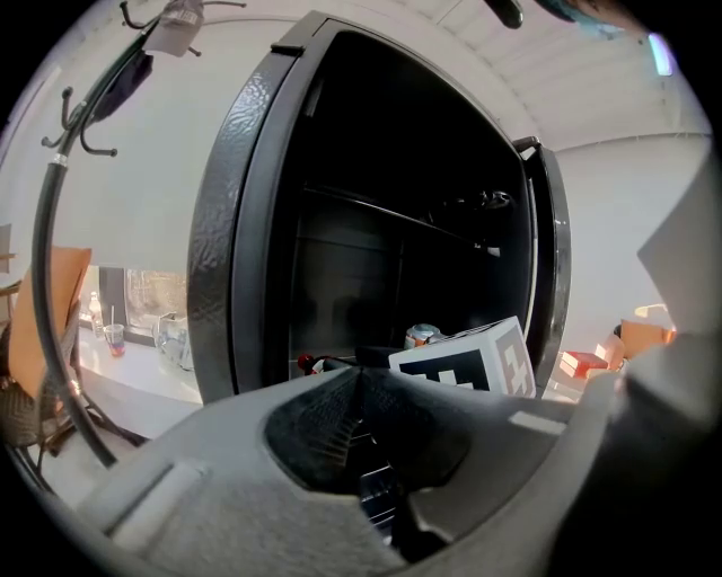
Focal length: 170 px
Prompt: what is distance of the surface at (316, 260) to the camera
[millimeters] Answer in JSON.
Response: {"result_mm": 372}

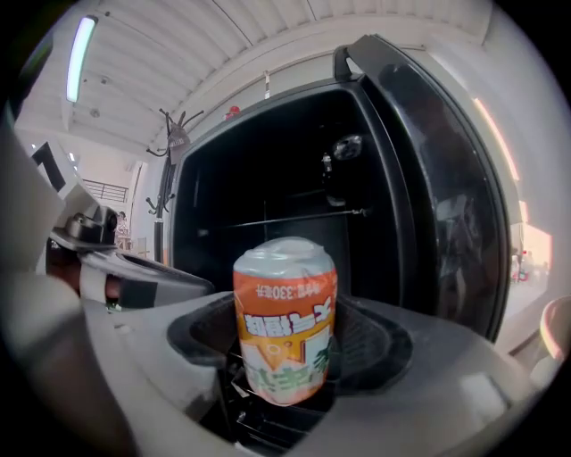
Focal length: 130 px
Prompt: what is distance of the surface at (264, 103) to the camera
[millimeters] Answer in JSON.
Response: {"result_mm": 153}

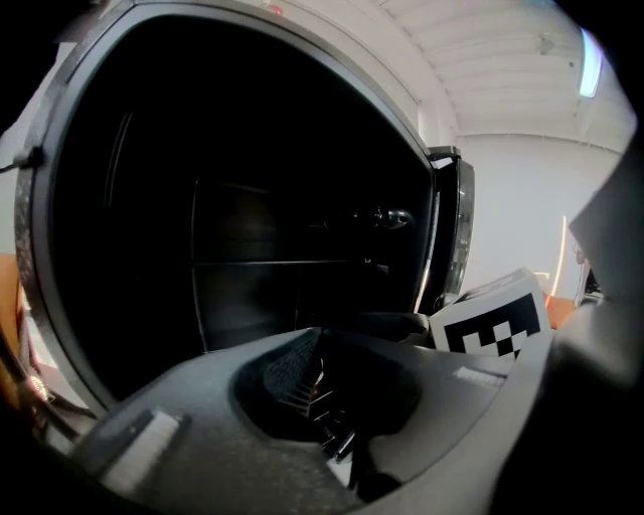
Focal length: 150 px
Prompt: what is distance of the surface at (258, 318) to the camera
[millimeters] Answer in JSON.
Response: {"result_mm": 389}

